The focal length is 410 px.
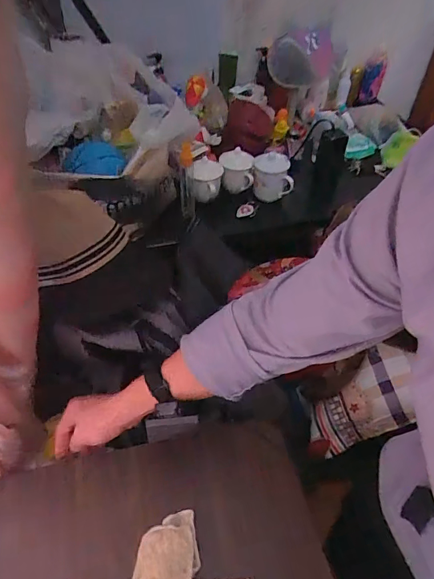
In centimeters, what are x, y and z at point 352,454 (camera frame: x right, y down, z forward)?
(27.4, 33.4, 83.3)

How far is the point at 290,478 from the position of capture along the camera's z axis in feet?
2.479

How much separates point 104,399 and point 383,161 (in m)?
1.117

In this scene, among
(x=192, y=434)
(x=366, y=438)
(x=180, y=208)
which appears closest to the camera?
(x=192, y=434)

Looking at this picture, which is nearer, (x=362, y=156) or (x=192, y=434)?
(x=192, y=434)

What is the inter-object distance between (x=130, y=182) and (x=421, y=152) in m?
0.657

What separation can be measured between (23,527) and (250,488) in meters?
0.370

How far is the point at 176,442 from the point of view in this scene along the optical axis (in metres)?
0.697

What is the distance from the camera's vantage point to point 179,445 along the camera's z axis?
69.8cm

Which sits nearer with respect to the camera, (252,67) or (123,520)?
(123,520)

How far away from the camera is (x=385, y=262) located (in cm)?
31.9

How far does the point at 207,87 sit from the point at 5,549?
118.5cm

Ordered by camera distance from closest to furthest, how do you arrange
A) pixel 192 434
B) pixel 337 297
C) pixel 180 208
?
pixel 337 297 < pixel 192 434 < pixel 180 208

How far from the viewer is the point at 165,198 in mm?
966

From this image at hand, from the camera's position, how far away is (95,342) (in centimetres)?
63.4

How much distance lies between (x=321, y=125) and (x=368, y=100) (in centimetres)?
58.0

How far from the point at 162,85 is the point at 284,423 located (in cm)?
104.8

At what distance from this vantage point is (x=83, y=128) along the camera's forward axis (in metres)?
0.914

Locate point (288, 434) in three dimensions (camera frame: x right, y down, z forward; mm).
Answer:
(152, 311, 879)

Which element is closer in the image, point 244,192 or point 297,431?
point 297,431

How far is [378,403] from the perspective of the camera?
80.2 centimetres

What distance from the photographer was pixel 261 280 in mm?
1033

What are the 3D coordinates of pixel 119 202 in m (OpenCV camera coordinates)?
(-0.208, -0.186, 0.878)
